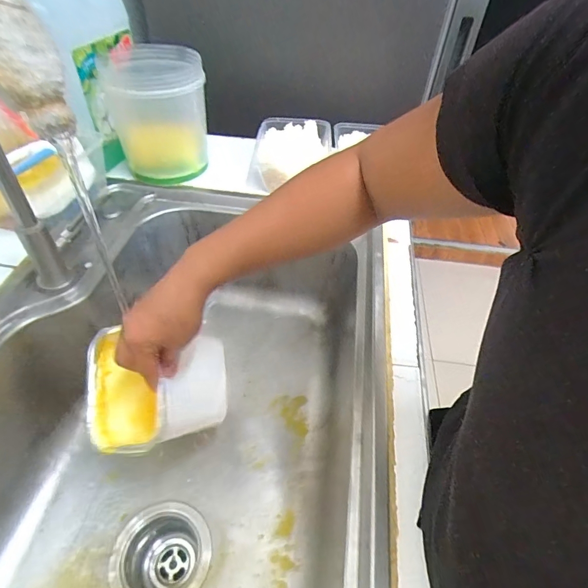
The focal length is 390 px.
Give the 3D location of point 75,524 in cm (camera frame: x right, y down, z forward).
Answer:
(-25.4, 26.8, 45.1)

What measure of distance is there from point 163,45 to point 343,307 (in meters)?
0.481

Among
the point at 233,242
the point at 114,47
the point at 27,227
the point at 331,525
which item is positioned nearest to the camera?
the point at 233,242

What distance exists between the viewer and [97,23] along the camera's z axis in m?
0.634

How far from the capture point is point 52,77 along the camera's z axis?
21.7cm

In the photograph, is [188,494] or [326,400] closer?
[188,494]

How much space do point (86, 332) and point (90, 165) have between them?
9.50 inches

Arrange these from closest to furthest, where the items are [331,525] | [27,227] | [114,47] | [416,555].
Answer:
[416,555], [27,227], [331,525], [114,47]

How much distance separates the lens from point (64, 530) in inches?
17.56

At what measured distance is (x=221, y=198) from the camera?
587mm

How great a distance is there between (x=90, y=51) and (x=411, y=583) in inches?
26.67

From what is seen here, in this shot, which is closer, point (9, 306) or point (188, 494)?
point (9, 306)

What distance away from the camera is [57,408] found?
0.491 metres

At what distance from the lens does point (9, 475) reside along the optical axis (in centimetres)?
45.0

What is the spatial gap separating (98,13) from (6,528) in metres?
0.732

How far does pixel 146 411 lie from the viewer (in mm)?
481

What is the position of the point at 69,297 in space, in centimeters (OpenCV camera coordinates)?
(-26.5, 0.4, 45.8)

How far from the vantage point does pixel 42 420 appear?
1.571 ft

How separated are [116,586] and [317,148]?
26.28 inches

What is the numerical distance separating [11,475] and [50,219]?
308 mm

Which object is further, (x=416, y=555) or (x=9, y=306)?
(x=9, y=306)

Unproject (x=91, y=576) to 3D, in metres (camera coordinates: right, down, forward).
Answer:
(-0.220, 0.307, 0.422)

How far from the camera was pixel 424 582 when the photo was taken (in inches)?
10.40
